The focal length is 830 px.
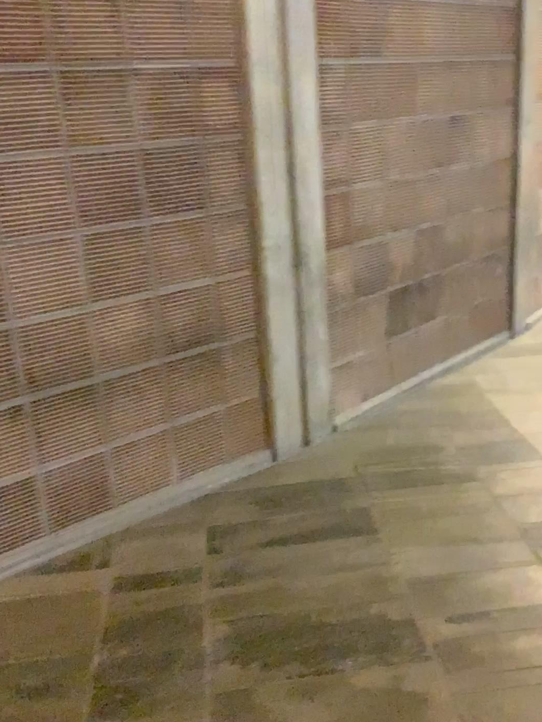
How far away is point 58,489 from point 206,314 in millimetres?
811

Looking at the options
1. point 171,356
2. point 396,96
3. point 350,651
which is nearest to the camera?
point 350,651

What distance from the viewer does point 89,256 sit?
274 cm

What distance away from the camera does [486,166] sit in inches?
167

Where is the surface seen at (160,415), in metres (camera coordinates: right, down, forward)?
(-0.41, 0.20, 3.05)

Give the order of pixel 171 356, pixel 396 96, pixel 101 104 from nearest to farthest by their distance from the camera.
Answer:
pixel 101 104 → pixel 171 356 → pixel 396 96

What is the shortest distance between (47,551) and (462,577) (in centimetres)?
138

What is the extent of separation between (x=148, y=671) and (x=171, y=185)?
1567mm

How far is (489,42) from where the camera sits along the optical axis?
4076mm

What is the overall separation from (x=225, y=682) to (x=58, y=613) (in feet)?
2.05

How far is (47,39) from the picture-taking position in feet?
8.16

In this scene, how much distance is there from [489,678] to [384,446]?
1477mm

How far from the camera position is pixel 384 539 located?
2.80 metres

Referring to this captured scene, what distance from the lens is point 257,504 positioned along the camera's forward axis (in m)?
3.10

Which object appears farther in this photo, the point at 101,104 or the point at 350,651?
the point at 101,104

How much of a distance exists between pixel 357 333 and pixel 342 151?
0.80m

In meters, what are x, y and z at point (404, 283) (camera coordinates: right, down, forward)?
(0.63, -0.37, 3.87)

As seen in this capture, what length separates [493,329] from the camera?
15.3 feet

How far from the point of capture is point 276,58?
3.02 m

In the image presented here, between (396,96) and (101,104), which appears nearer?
(101,104)

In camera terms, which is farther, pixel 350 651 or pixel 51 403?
pixel 51 403

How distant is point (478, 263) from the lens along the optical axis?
14.4 ft

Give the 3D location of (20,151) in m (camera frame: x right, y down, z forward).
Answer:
(-0.75, -0.63, 2.51)
